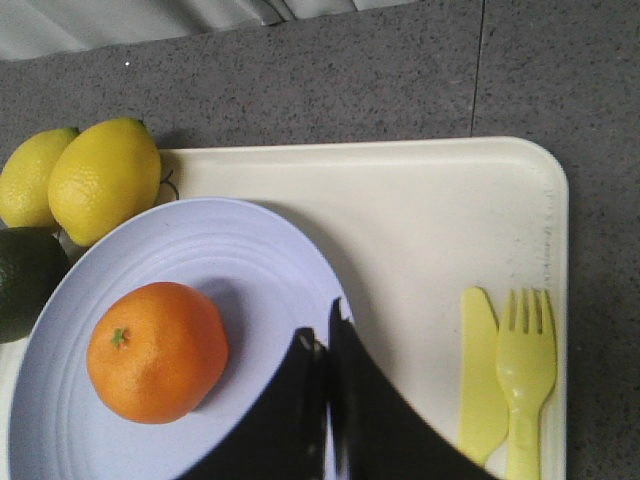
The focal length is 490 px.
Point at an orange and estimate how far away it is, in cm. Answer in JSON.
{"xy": [158, 345], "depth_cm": 23.5}
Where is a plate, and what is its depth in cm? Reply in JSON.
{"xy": [272, 284], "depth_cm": 29.6}
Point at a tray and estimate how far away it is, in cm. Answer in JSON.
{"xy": [421, 220], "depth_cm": 27.6}
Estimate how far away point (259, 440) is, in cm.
7.0
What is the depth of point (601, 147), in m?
0.257
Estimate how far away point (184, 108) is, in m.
0.380
